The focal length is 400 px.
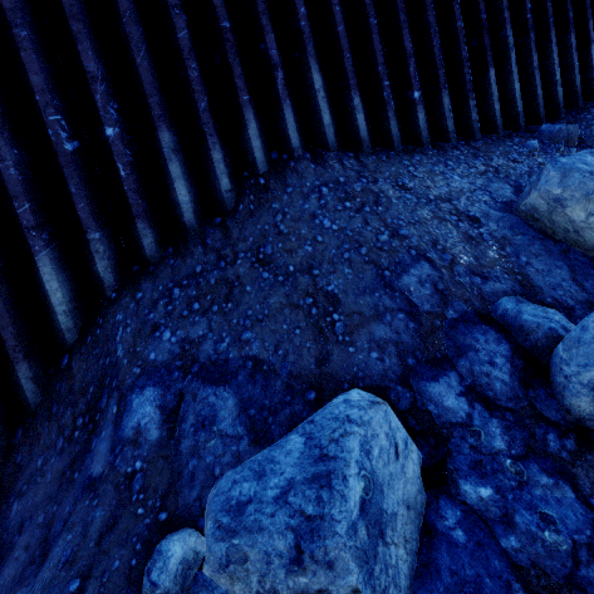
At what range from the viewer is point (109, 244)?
4628 millimetres

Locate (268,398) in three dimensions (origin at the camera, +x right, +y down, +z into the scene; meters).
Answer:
(-0.22, 0.85, 3.37)

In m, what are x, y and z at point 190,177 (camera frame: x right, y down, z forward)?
(-1.21, -1.38, 4.86)

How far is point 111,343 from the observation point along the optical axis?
14.0 ft

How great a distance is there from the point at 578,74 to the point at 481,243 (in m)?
5.15

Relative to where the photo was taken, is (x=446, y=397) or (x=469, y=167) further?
(x=469, y=167)

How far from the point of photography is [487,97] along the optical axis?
6.11 metres

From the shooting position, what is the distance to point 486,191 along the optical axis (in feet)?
15.7

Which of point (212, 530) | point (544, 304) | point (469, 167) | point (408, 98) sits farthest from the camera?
point (408, 98)

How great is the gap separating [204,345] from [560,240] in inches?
151

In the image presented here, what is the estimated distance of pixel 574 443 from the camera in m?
2.68

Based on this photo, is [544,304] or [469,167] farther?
[469,167]

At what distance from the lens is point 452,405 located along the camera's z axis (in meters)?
3.02

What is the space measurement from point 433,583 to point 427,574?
0.05 metres

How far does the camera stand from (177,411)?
11.5ft

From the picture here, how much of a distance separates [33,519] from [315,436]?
3.07 meters

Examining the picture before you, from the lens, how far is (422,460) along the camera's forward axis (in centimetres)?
279

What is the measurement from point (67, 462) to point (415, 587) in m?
3.32

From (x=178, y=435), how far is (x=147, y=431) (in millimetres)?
286

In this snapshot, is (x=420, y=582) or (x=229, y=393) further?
(x=229, y=393)

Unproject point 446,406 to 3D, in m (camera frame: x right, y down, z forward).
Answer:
(1.18, 0.86, 3.02)

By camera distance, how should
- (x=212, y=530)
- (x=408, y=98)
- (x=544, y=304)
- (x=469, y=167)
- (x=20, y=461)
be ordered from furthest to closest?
(x=408, y=98) → (x=469, y=167) → (x=20, y=461) → (x=544, y=304) → (x=212, y=530)

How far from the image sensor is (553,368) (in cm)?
295
